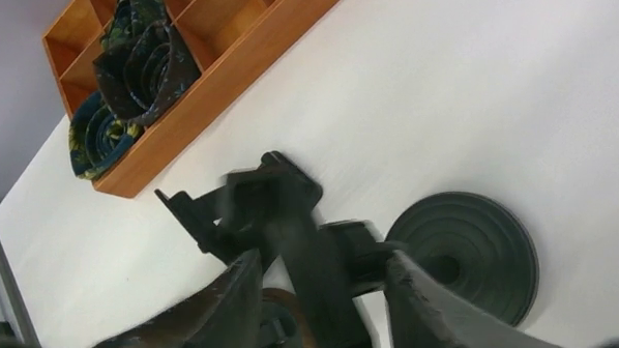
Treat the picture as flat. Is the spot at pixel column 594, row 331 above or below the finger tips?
below
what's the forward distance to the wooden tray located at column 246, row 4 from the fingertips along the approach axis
15.3 in
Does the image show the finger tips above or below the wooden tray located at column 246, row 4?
below
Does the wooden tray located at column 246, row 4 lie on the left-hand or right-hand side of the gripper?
left
